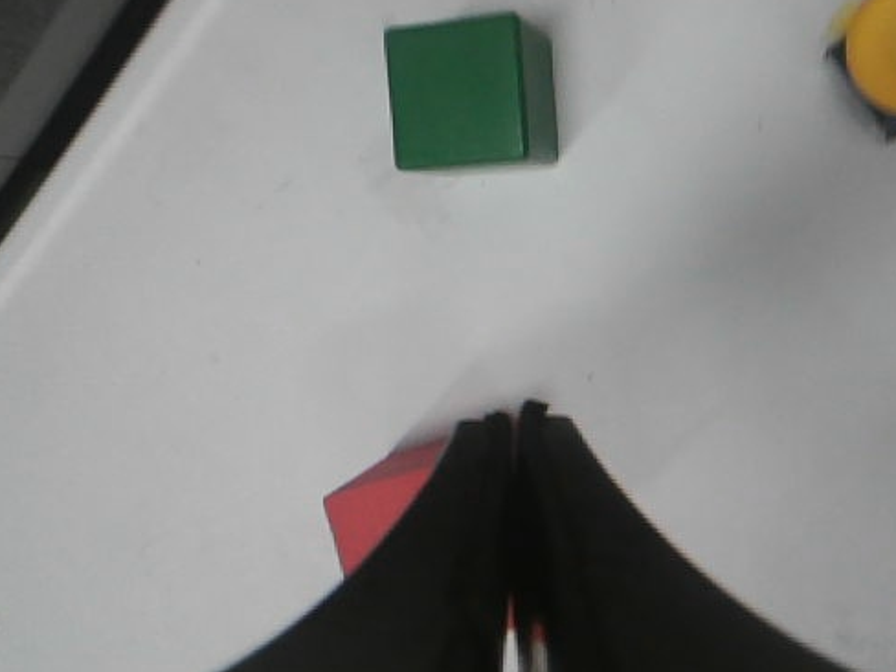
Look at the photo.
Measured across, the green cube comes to 5.5 cm.
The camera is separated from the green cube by 26.7 cm.
